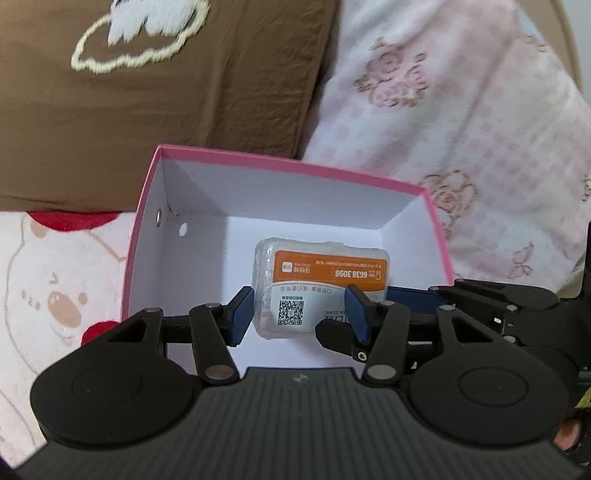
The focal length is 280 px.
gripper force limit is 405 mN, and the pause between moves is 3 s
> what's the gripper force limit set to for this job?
405 mN
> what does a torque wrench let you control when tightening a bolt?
how much torque is applied
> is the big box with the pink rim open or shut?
it's open at the top.
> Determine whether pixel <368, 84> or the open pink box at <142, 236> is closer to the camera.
the open pink box at <142, 236>
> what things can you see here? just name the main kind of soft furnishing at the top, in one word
pillows
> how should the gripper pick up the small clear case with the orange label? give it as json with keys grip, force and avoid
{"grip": "pinch it by two opposite sides", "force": "gentle", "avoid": "squeezing hard enough to crack or pop open the plastic"}
